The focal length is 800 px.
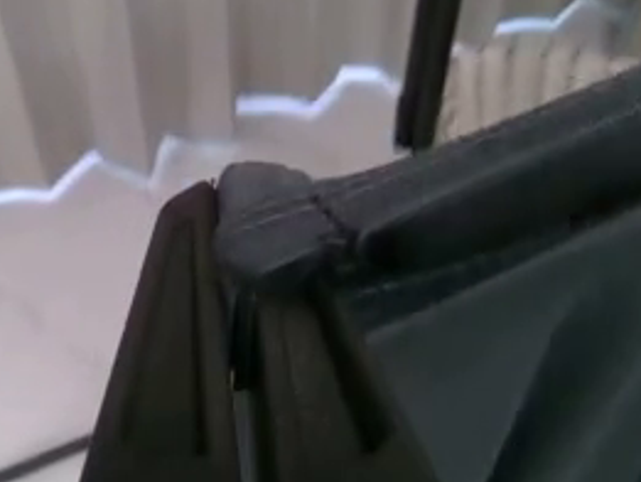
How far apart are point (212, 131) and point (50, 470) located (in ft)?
2.416

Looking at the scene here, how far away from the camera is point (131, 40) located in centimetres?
131.1

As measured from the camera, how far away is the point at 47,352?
4.017 ft

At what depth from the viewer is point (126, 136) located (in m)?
1.452

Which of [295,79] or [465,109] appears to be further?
[295,79]

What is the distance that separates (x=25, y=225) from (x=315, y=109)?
637 millimetres

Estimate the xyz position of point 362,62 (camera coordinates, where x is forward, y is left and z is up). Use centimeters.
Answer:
(171.1, -8.1, 37.2)

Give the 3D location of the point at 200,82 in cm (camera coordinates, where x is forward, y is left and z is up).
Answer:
(146.8, 22.4, 29.5)

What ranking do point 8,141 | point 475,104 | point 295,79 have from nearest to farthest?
point 475,104
point 8,141
point 295,79

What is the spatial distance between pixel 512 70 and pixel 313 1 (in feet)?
1.772

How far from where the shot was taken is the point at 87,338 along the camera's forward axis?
4.101 ft

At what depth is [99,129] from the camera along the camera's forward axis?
1458 mm

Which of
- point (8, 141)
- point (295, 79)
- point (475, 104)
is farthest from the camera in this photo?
point (295, 79)

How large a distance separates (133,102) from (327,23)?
41.7 cm

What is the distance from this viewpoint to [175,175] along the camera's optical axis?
1.517 m

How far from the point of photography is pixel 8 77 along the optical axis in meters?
1.256

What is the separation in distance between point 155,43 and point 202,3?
0.348ft

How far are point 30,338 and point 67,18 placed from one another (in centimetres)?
53.9

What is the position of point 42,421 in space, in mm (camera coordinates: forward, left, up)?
(1143, 413, -274)

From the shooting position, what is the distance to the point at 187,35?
4.585ft

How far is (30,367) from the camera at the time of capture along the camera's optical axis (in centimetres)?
120.3

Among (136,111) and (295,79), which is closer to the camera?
(136,111)
